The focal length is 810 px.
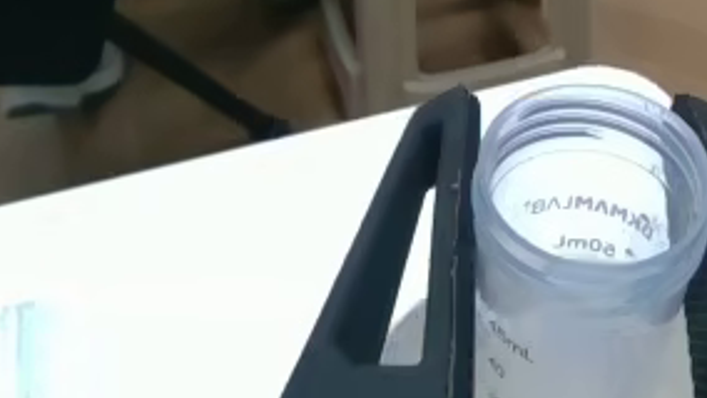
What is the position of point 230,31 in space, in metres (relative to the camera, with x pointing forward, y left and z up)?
(1.467, 0.206, 0.295)

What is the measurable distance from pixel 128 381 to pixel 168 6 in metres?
1.361

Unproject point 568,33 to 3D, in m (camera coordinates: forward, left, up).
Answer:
(1.084, -0.300, 0.230)

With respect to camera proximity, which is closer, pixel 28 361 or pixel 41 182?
pixel 28 361

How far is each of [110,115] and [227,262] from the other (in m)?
1.159

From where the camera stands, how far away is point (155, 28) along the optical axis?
58.91 inches

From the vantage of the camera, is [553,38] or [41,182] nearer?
[553,38]

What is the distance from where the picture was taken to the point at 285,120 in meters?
1.314

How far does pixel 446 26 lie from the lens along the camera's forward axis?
1406 millimetres

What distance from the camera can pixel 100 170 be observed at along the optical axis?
1.301 m

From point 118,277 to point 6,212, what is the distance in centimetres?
5.1

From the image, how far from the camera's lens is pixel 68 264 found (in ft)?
0.919

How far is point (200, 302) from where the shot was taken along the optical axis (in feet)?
0.873

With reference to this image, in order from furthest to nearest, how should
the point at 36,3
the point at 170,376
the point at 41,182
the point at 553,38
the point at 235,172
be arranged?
the point at 41,182 > the point at 553,38 > the point at 36,3 > the point at 235,172 > the point at 170,376

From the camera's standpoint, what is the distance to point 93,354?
0.259 meters

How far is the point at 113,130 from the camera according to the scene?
1352 mm

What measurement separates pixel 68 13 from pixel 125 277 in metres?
0.554

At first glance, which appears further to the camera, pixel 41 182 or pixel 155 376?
pixel 41 182

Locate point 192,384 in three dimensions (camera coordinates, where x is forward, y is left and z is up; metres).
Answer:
(0.249, 0.044, -0.053)

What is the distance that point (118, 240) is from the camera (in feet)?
0.932

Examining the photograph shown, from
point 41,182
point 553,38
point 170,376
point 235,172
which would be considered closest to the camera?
point 170,376

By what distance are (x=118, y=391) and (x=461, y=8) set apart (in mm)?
1269
